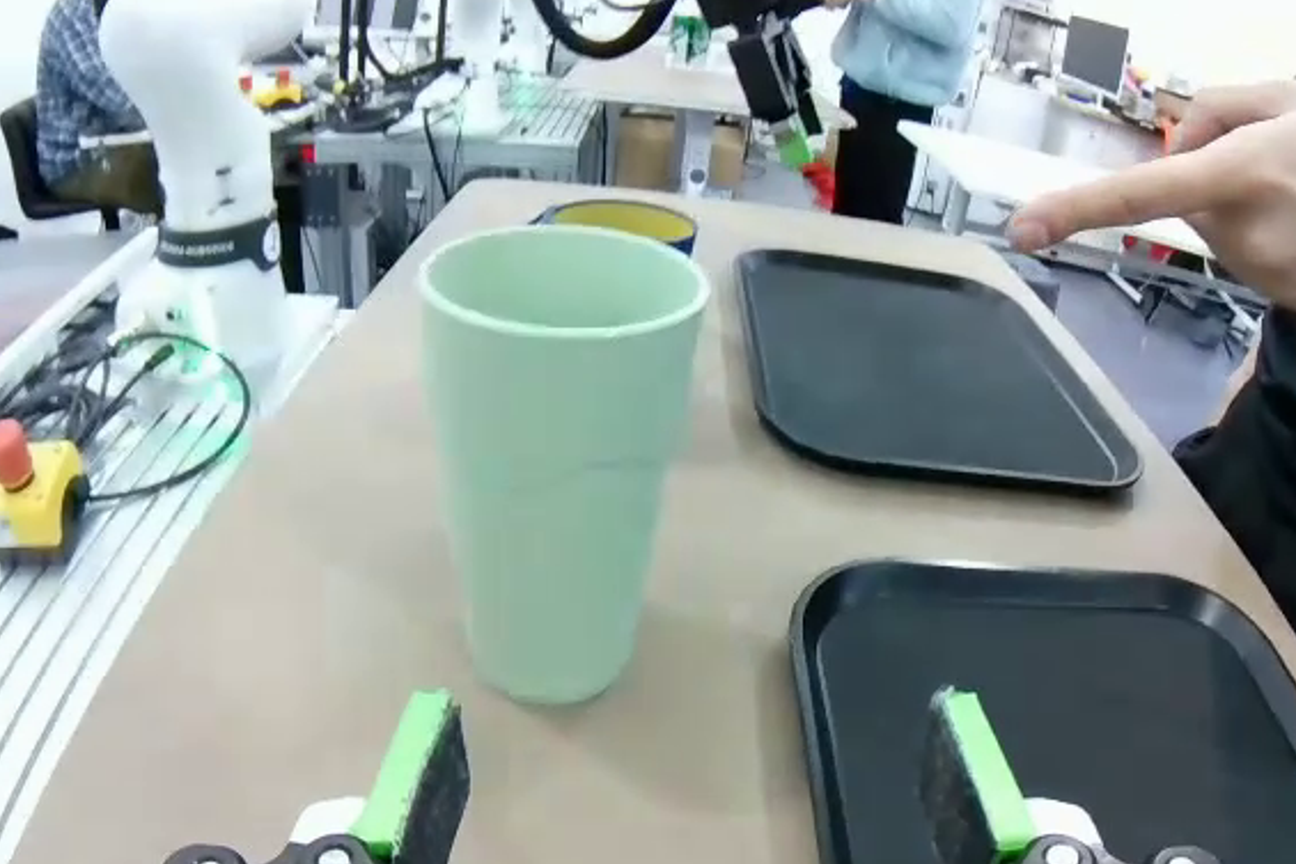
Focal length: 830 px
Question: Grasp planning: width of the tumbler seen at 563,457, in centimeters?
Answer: 7 centimeters

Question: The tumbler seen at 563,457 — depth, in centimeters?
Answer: It's roughly 23 centimeters from the lens.

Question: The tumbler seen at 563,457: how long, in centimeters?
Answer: Probably 17 centimeters.

